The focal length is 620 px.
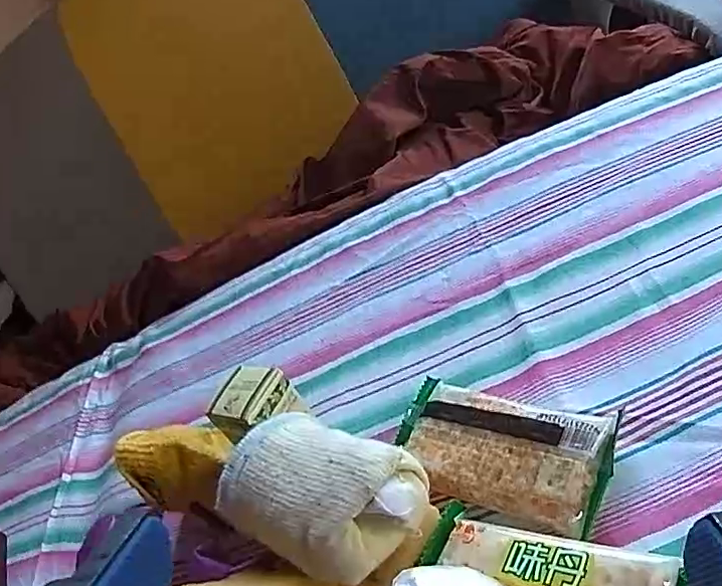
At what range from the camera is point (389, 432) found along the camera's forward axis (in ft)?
1.021

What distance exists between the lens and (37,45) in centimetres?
91.0

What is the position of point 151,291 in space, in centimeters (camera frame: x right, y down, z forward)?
(-19.1, -0.3, 54.2)

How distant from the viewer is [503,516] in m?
0.232

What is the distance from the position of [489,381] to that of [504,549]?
107 mm

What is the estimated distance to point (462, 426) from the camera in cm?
26.3

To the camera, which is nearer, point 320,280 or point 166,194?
point 320,280

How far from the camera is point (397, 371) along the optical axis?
1.119ft

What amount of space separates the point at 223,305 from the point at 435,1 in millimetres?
628

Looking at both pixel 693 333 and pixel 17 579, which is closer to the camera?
pixel 693 333

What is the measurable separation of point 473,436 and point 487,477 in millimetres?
22

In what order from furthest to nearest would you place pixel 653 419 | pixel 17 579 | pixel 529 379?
1. pixel 17 579
2. pixel 529 379
3. pixel 653 419

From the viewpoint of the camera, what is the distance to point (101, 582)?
84mm

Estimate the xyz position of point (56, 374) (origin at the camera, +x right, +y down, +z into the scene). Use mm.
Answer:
(-353, 88, 649)

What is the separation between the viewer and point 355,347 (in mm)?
373

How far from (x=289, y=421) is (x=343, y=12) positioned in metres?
0.793

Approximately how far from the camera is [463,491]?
0.806 feet
